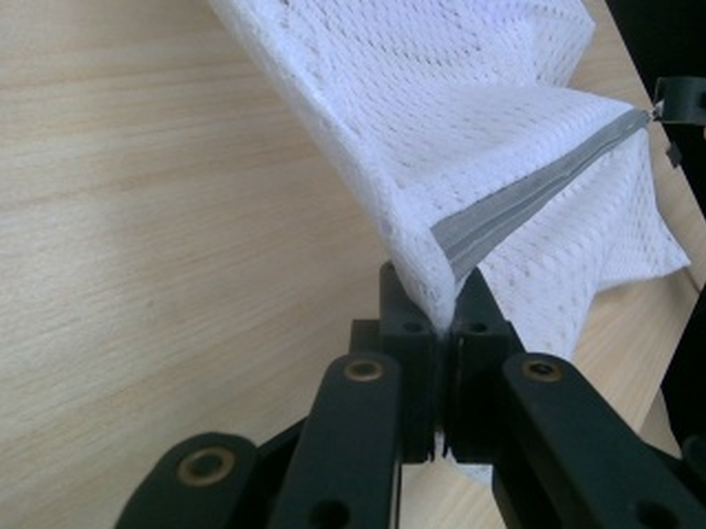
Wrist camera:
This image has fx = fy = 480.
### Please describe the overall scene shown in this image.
A dark gripper holds the edge of a white, perforated mesh textile that has a grey strip running along it. The textile extends towards the upper right, where another dark device appears to meet the far end of the strip. A pale surface with a wood grain fills much of the background, with black areas visible along the right side.

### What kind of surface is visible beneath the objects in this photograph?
A light wood-grain surface.

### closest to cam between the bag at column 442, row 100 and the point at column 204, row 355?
point at column 204, row 355

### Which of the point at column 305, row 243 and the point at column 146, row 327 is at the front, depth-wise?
point at column 146, row 327

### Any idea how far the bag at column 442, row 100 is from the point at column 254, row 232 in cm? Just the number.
11.3

